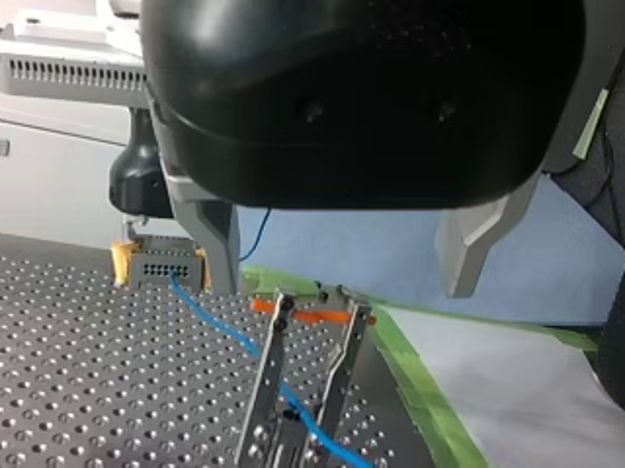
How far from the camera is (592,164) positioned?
108.7 cm

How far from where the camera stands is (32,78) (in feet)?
0.83

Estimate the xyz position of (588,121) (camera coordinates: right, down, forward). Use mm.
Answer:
(497, -202, 1093)

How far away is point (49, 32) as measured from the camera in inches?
9.77

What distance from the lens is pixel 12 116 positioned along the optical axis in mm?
980

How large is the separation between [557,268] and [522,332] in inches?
7.82

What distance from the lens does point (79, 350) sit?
0.43 meters

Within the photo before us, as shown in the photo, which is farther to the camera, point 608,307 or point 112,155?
point 112,155

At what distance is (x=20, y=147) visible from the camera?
992mm

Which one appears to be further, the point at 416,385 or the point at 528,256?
the point at 528,256

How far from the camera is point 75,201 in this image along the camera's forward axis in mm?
1033

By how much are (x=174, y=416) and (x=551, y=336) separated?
1.757ft

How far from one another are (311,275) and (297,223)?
11.8cm

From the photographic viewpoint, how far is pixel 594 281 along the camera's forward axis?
878 mm

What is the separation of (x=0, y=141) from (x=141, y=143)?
77.5 centimetres

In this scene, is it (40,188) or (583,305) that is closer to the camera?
(583,305)

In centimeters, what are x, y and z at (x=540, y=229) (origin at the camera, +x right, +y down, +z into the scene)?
(36.7, -0.8, 97.0)
